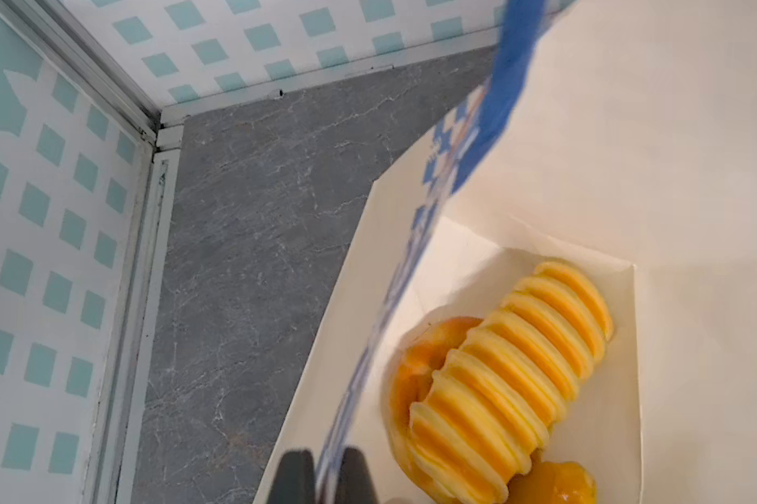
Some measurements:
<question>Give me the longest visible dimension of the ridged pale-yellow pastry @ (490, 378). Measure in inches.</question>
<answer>Approx. 5.1 in</answer>
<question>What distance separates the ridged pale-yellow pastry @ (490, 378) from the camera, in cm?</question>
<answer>Approx. 25.8 cm</answer>
